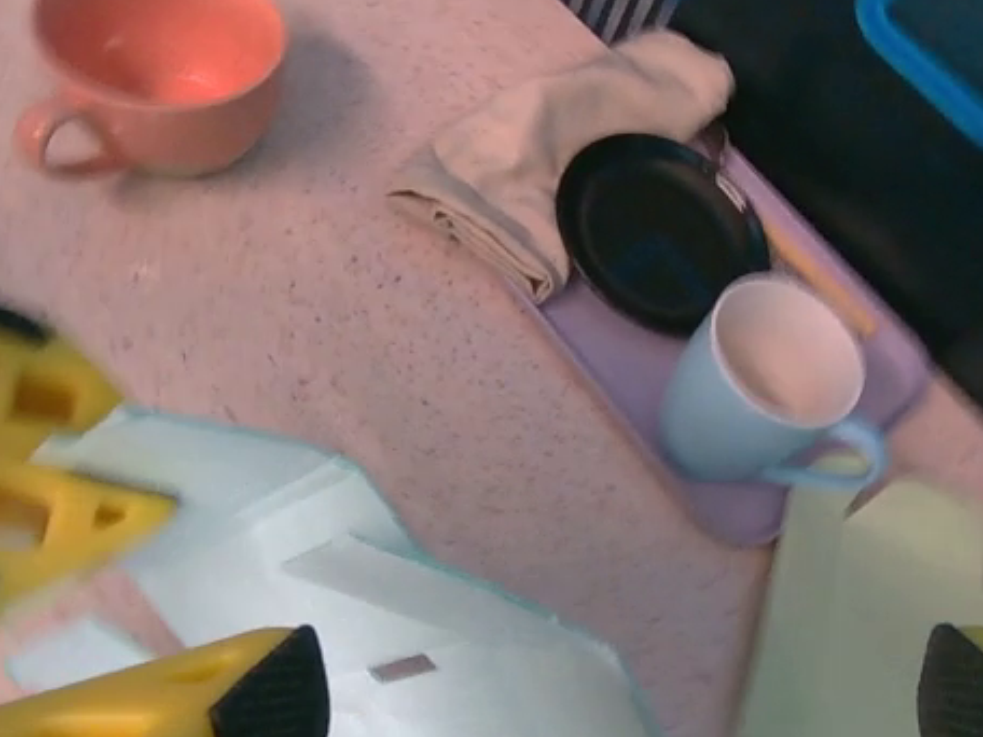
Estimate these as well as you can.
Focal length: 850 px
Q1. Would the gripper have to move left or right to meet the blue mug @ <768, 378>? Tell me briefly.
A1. Easy: right.

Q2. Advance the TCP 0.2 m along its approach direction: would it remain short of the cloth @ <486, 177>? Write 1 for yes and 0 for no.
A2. 1

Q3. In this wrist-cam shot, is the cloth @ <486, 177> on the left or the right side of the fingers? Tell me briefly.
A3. Hmm, left.

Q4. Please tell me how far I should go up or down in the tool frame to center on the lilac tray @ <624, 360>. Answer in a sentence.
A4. The gripper should go 0.154 m down.

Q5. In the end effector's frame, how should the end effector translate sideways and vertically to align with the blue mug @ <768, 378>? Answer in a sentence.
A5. It's 0.079 m right and 0.135 m down.

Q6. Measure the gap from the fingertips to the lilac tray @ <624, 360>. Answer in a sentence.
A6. The gap is 0.411 m.

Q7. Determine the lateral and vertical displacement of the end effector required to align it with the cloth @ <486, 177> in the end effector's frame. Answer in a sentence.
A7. Go 0.079 m left and 0.058 m down.

